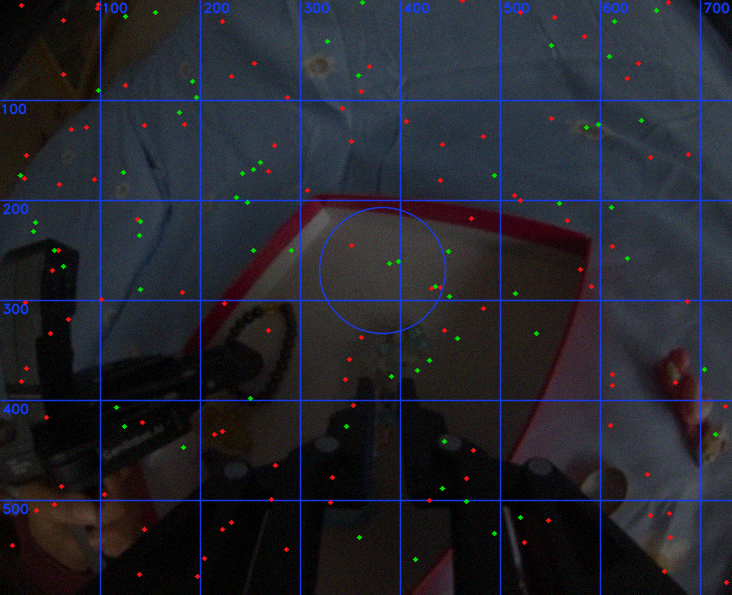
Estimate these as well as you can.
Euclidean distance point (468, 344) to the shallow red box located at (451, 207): 0.079 m.
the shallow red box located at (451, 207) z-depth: 0.161 m.
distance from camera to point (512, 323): 0.130 m.
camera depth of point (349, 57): 0.288 m.
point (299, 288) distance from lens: 0.217 m.
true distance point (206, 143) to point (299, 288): 0.460 m.
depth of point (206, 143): 0.458 m.
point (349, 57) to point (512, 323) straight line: 0.371 m.
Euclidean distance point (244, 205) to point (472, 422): 0.412 m.
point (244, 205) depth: 0.400 m.
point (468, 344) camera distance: 0.135 m.
